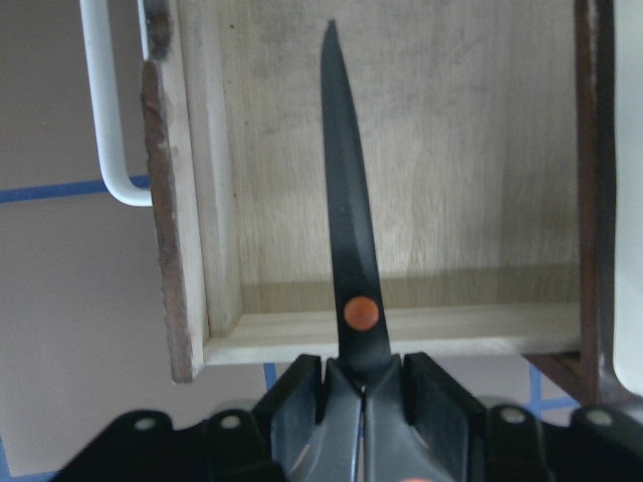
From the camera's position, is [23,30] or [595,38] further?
[23,30]

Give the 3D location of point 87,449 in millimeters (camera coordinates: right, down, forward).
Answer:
(-47, 41, 91)

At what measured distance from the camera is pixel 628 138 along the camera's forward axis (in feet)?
0.613

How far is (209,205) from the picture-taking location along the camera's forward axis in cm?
23.5

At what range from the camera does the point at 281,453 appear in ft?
0.353

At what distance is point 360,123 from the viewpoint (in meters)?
0.256

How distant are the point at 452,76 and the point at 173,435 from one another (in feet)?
0.746

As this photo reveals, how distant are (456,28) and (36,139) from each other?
1.045ft

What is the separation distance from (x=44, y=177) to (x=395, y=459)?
0.355 metres

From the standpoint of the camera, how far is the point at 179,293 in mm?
211

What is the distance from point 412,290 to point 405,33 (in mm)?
143

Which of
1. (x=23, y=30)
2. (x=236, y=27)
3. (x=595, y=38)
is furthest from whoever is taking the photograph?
(x=23, y=30)

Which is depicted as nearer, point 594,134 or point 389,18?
point 594,134

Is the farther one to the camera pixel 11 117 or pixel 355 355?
pixel 11 117

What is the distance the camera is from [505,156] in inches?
10.37

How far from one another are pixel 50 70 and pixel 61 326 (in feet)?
0.665

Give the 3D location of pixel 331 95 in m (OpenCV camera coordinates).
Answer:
(0.001, -0.042, 0.134)

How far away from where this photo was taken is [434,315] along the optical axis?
10.56 inches

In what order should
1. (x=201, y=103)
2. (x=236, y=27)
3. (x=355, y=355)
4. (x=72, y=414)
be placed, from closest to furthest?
1. (x=355, y=355)
2. (x=201, y=103)
3. (x=236, y=27)
4. (x=72, y=414)

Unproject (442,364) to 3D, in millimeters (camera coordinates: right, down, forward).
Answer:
(101, 108, 404)

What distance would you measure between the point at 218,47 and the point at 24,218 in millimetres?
236

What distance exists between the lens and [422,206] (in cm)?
26.5

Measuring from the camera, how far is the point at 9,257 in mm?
369
